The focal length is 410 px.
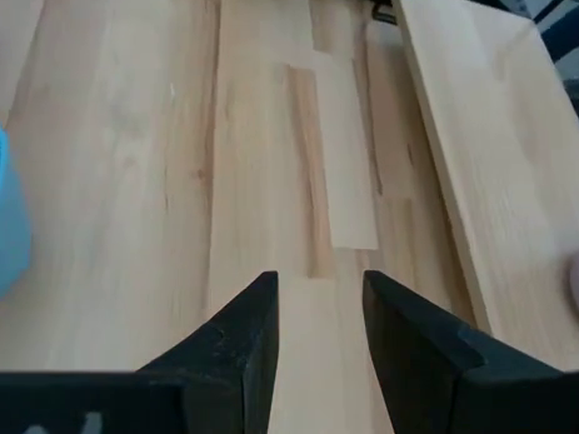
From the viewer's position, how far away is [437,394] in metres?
0.066

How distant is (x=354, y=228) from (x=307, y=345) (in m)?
0.102

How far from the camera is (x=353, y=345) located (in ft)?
0.932

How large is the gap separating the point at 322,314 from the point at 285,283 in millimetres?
34

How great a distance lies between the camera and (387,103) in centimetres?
40.0

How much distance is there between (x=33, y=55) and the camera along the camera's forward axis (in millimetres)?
293

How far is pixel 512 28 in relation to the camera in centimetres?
46.0

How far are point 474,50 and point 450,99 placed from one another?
9.1 cm

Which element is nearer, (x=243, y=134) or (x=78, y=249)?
(x=78, y=249)

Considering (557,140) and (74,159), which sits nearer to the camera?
(74,159)

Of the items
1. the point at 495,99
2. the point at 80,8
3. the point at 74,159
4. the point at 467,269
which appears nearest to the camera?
the point at 74,159

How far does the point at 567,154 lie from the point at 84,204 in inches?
16.81

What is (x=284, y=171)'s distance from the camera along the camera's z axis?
0.325 m

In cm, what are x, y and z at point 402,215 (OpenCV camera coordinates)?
(9.6, -0.1, 34.7)

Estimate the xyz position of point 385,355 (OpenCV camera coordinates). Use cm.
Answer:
(2.1, 3.0, 8.8)

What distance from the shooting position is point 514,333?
28.0 centimetres

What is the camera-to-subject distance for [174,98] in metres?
0.319

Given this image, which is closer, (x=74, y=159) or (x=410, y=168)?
(x=74, y=159)

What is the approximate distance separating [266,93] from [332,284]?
0.574 ft

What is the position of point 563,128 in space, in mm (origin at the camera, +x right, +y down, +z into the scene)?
(278, -90, 407)

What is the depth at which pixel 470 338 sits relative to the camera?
68mm

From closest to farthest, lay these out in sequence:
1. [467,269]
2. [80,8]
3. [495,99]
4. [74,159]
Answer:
[74,159], [467,269], [80,8], [495,99]

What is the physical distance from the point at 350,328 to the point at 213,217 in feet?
0.415
